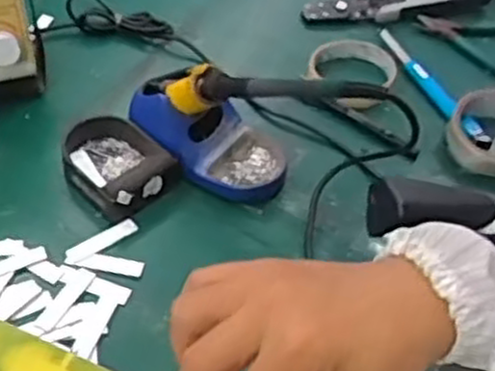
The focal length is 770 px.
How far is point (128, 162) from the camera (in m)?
0.67
